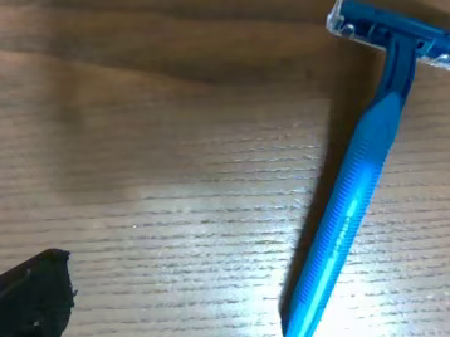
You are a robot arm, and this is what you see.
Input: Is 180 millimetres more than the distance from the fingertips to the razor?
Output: Yes.
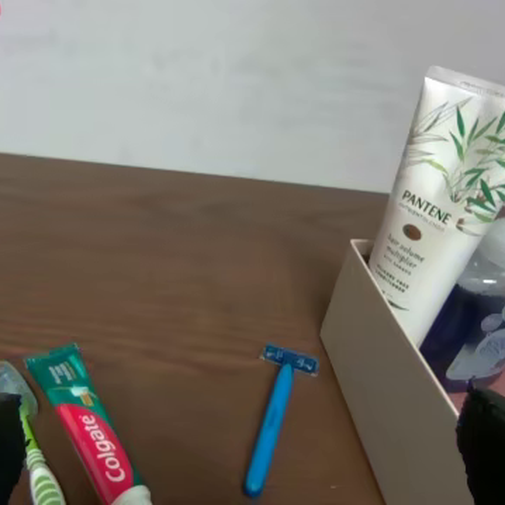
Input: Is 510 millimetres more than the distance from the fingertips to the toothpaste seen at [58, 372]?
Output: Yes.
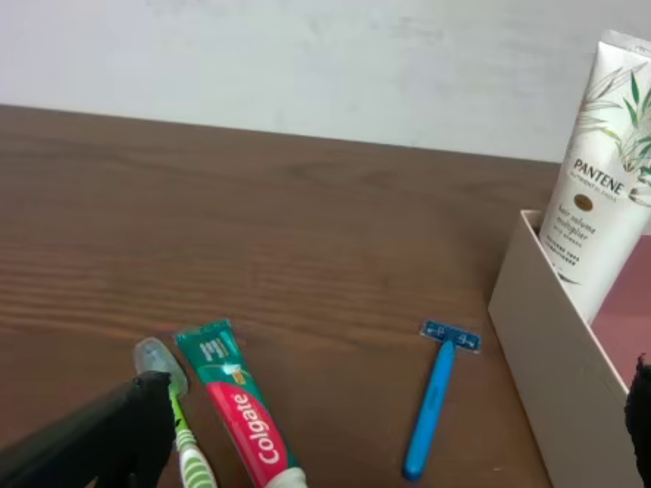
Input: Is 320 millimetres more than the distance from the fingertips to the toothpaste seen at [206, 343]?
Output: Yes.
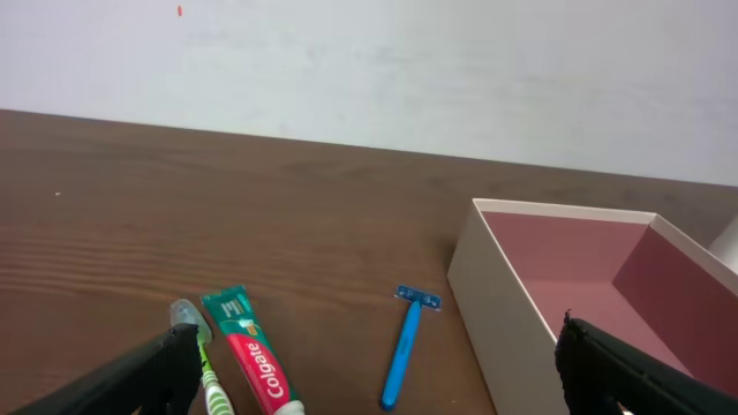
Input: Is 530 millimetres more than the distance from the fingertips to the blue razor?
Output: Yes.
